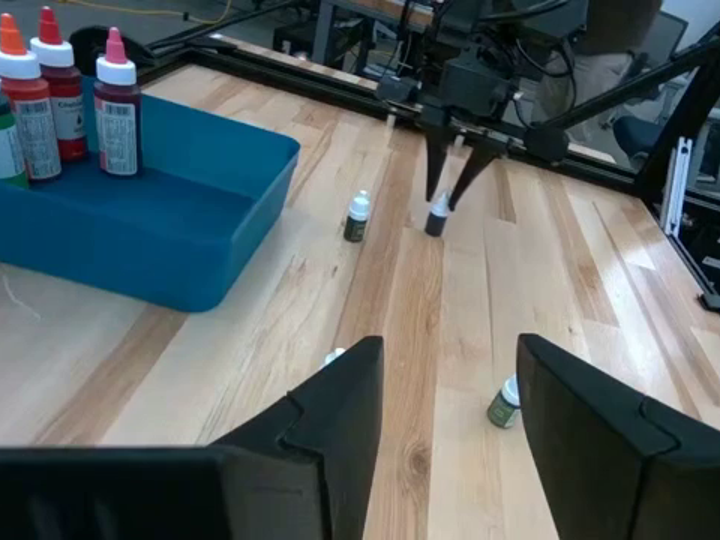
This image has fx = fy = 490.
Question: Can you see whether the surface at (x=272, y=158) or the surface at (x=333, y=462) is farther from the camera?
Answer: The surface at (x=272, y=158).

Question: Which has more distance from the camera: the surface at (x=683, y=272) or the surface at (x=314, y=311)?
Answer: The surface at (x=683, y=272).

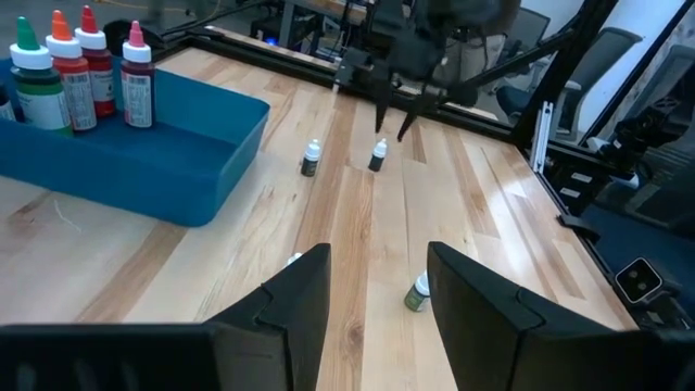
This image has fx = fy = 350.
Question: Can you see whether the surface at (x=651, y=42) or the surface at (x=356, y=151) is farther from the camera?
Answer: The surface at (x=651, y=42).

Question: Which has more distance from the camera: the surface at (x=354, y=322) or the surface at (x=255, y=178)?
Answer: The surface at (x=255, y=178).

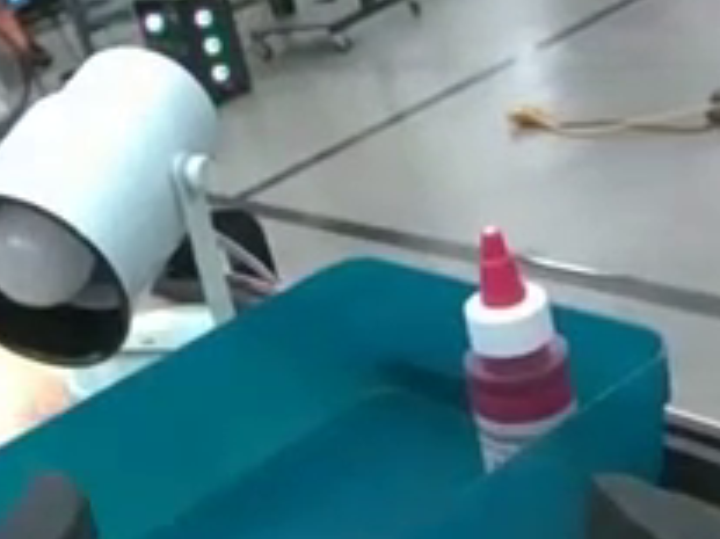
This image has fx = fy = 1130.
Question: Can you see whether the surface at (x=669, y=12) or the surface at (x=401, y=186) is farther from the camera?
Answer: The surface at (x=669, y=12).

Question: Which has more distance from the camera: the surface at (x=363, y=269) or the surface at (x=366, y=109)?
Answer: The surface at (x=366, y=109).

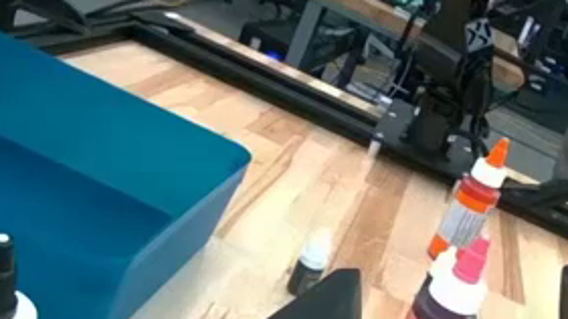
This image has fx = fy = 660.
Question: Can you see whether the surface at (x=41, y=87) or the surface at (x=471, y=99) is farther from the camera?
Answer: The surface at (x=471, y=99).

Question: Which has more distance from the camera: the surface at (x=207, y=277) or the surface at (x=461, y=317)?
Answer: The surface at (x=207, y=277).

